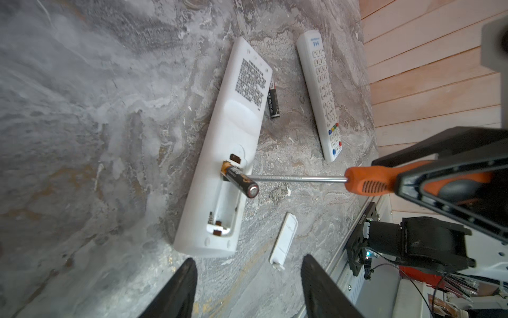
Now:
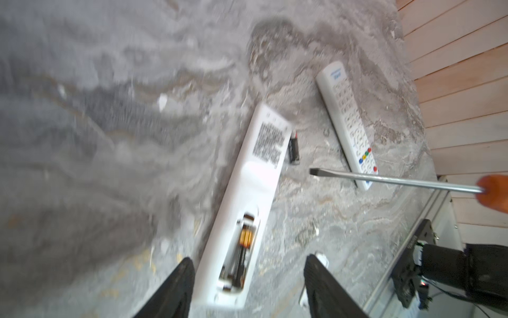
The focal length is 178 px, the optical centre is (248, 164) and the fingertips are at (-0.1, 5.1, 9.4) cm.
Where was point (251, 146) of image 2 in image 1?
[233, 81]
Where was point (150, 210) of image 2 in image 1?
[101, 117]
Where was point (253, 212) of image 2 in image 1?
[239, 154]
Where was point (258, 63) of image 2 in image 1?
[243, 3]
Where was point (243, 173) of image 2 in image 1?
[227, 109]
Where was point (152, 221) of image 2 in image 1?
[102, 132]
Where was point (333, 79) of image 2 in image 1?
[312, 45]
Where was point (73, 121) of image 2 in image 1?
out of view
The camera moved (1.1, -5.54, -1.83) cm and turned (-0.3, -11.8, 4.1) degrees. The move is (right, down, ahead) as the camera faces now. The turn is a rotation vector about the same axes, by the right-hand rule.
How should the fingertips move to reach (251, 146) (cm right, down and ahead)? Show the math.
In image 1: (233, 81)
Lens distortion: small
Corrected for the turn = (233, 81) rotated by (0.3, 11.8, -4.1) degrees = (264, 80)
Disparity in y = 80 - 146 = -66 px
Pixels from centre = 80 - 164 = -84 px
Depth = (focal length * move down - pixels from centre * move ahead) / disparity = (178 * (-5.54) - (-84) * (-1.83)) / (-66) = (-986.12 - 153.72) / (-66) = -1139.84 / (-66) = 17.3 cm
Right of the camera = (x - centre x) * depth / focal length = (251 - 248) * 17.3 / 178 = 0.3 cm
Down from the camera = (y - centre y) * depth / focal length = (146 - 164) * 17.3 / 178 = -1.7 cm
Offset = (right, down, depth) - fingertips = (0.3, -1.7, 17.3) - (-0.1, 5.1, 9.4) = (0.4, -6.8, 7.9) cm
Would the fingertips close on that exact spot? no
